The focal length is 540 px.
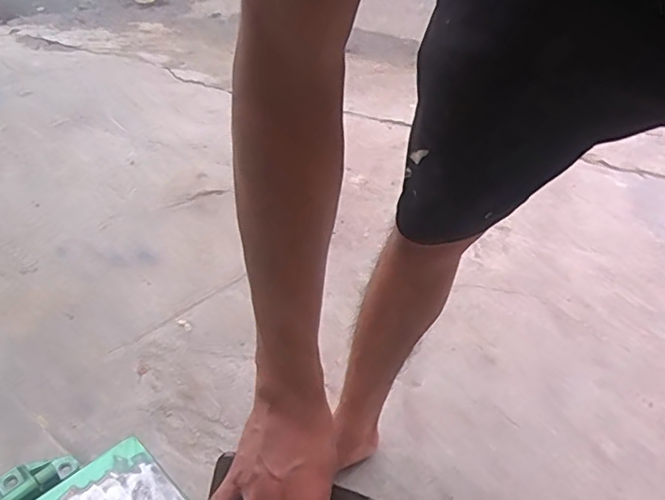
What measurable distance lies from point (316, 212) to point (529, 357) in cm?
83.0

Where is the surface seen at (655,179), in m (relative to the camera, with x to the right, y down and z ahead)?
(1.063, -0.238, 1.968)

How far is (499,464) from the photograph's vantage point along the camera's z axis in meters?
0.899

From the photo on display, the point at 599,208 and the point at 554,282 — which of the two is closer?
the point at 554,282

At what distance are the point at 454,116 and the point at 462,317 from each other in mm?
678

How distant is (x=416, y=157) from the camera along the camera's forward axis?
61.4 centimetres

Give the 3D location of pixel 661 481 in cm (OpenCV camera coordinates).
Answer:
(49.8, 35.5, 90.8)

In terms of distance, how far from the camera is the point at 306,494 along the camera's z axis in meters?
0.418

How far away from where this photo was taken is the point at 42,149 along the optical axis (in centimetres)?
162.6

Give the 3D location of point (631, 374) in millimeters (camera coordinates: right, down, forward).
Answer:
(546, 231, 1086)

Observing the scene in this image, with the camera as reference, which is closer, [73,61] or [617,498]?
[617,498]

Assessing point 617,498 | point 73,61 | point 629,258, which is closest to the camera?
point 617,498

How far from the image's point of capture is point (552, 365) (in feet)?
3.532

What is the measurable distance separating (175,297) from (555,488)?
779mm

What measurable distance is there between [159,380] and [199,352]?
97 mm

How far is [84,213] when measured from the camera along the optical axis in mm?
1383

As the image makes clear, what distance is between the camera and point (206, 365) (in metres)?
1.008

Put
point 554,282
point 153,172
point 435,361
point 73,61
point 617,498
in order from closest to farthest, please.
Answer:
1. point 617,498
2. point 435,361
3. point 554,282
4. point 153,172
5. point 73,61

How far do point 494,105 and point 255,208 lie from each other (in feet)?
0.880

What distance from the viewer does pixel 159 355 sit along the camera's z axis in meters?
1.022

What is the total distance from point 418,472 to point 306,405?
0.534 m

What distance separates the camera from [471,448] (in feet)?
3.015

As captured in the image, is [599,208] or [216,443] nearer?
[216,443]
